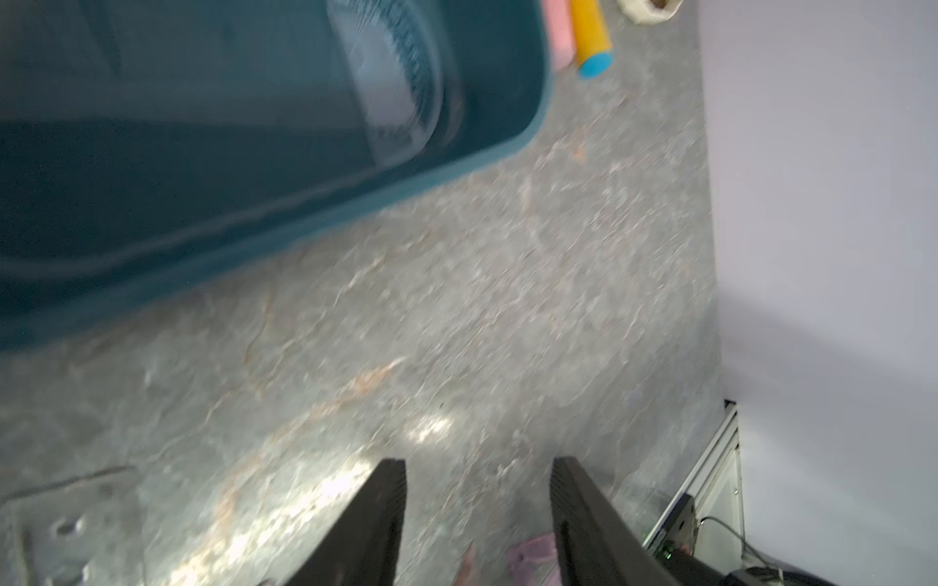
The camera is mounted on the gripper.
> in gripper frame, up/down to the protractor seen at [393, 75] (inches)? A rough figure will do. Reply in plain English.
In the end effector frame, the vertical misalignment between the approach axis and the protractor seen at [393, 75] is 4 in up.
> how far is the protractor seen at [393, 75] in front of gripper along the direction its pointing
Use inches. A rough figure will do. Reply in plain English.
Only counting the approach direction, the protractor seen at [393, 75] is forward of the fingertip plane by 6 in.
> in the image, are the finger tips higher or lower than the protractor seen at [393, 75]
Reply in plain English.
The finger tips are lower in the image.
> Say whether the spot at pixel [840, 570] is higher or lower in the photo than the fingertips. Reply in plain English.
The spot at pixel [840, 570] is lower in the photo.
